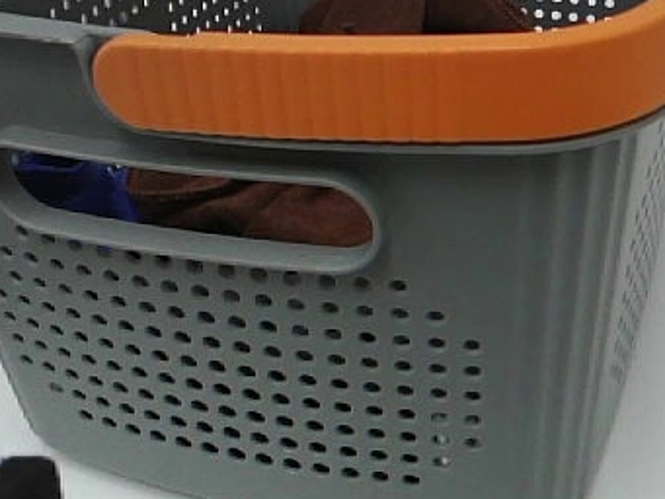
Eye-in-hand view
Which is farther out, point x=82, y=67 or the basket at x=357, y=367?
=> basket at x=357, y=367
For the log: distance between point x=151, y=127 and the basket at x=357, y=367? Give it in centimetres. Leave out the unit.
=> 9.6
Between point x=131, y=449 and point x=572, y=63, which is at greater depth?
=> point x=131, y=449
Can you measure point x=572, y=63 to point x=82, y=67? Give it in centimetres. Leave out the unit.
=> 11.9
